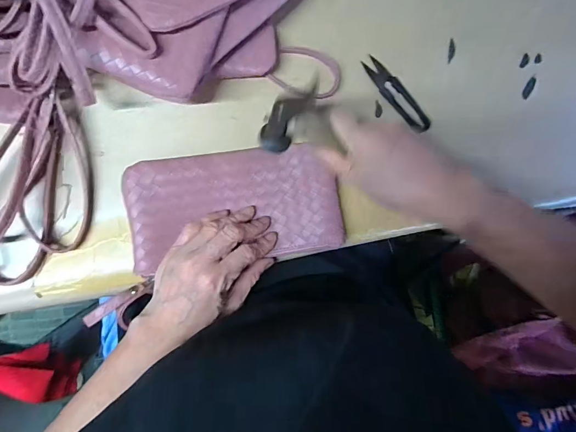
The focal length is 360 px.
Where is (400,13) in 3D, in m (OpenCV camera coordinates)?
(0.122, -0.219, 0.392)

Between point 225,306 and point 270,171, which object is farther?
point 270,171

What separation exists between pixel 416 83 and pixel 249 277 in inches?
10.67

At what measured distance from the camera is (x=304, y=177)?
0.370 m

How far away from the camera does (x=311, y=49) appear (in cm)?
38.3

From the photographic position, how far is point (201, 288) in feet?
1.011

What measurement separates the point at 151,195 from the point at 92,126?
9.5 cm

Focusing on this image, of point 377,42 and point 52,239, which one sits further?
point 377,42

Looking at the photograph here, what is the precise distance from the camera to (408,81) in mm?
390

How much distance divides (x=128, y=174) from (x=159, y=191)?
0.033 metres

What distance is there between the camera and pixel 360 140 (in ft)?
1.044

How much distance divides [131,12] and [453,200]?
30.5cm

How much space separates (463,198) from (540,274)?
88mm

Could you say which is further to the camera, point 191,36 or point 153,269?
point 153,269

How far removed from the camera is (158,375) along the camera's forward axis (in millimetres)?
243

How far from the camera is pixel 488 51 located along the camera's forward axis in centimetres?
40.2

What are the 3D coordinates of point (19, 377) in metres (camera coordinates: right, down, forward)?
(-0.438, 0.263, 0.589)

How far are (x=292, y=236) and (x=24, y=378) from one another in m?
0.554

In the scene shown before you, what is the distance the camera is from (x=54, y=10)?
0.853 feet

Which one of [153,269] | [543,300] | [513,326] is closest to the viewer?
[543,300]

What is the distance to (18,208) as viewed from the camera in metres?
0.327

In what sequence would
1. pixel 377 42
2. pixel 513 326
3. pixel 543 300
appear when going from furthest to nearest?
1. pixel 513 326
2. pixel 377 42
3. pixel 543 300

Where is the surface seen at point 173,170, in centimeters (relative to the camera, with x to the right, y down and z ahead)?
(-11.1, -4.4, 35.1)
